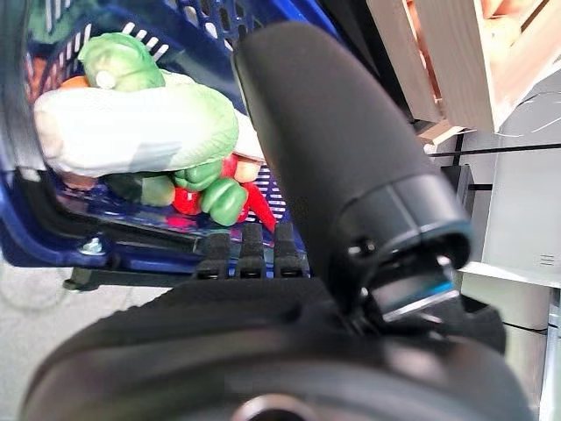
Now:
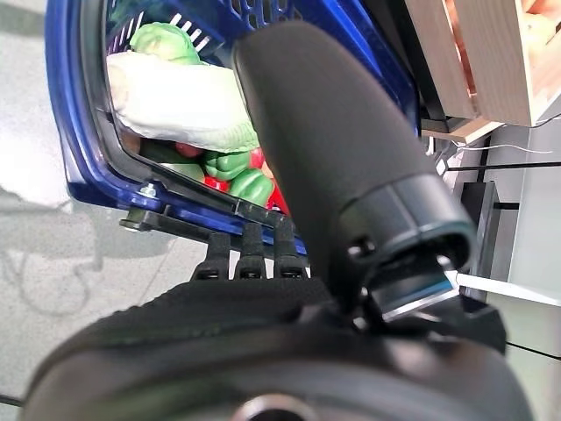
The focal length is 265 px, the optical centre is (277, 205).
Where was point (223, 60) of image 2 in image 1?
[186, 66]
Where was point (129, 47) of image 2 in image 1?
[78, 62]
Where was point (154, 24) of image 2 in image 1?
[103, 36]
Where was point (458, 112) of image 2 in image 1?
[425, 116]
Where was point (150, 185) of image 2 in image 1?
[94, 240]
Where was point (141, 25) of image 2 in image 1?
[90, 38]
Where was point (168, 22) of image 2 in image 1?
[120, 31]
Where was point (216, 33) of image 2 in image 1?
[175, 41]
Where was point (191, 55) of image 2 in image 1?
[148, 67]
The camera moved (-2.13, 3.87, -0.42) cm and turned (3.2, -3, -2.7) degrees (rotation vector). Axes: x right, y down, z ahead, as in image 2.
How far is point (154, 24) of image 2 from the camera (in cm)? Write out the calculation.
In image 1: (103, 36)
Lens distortion: small
With the camera's turn undone = (103, 36) rotated by (-3.2, 3, 2.7) degrees = (135, 54)
Parallax in y = 54 - 24 = 30 px
Pixels from centre = 54 - 205 = -151 px
Depth = (focal length * move down - pixels from centre * move ahead) / parallax = (265 * 3.87 - (-151) * (-0.42)) / 30 = (1025.55 - 63.42) / 30 = 962.13 / 30 = 32.1 cm
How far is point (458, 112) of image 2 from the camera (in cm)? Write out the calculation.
In image 1: (425, 116)
Lens distortion: small
With the camera's turn undone = (425, 116) rotated by (-3.2, 3, 2.7) degrees = (445, 137)
Parallax in y = 137 - 112 = 25 px
Pixels from centre = 137 - 205 = -68 px
Depth = (focal length * move down - pixels from centre * move ahead) / parallax = (265 * 3.87 - (-68) * (-0.42)) / 25 = (1025.55 - 28.56) / 25 = 996.99 / 25 = 39.9 cm
